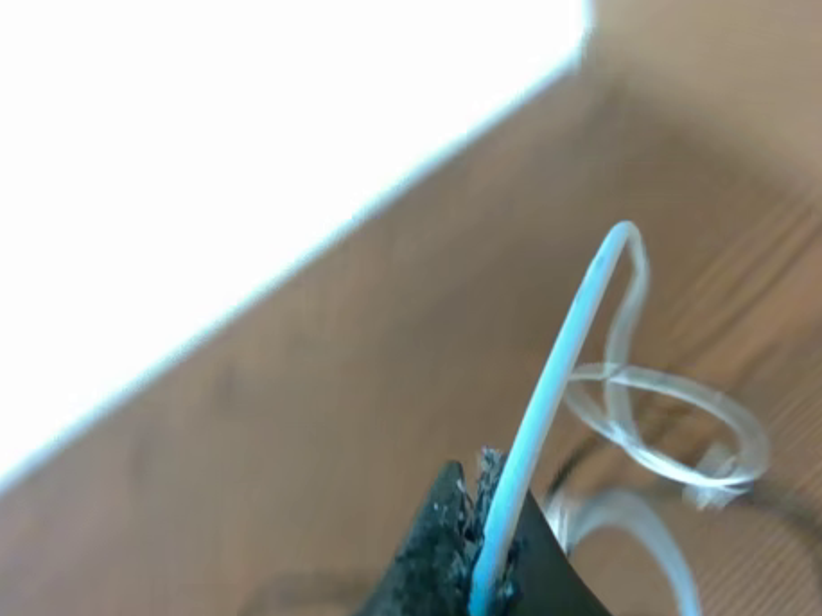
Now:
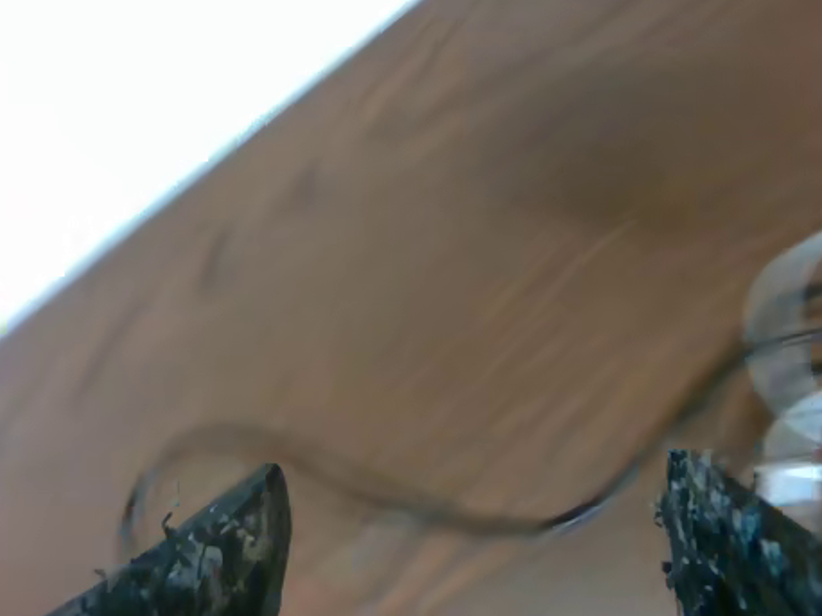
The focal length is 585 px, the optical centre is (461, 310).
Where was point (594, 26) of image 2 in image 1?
[444, 271]
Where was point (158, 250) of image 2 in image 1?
[96, 460]
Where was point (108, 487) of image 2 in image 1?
out of view
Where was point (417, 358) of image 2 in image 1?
[320, 531]
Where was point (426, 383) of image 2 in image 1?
[327, 552]
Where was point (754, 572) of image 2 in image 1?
on the gripper
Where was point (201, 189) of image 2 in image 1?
[139, 405]
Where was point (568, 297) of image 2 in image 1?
[434, 469]
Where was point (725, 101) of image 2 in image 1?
[533, 319]
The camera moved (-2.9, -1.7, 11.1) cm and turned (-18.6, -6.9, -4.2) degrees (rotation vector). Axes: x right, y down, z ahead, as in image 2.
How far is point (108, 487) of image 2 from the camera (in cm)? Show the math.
Same point in image 1: out of view, so can't triangulate
Depth by eye ≈ 39.7 cm
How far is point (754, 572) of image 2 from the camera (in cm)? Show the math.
Same point in image 1: it moves with the camera, so can't triangulate
Depth by eye ≈ 6.7 cm
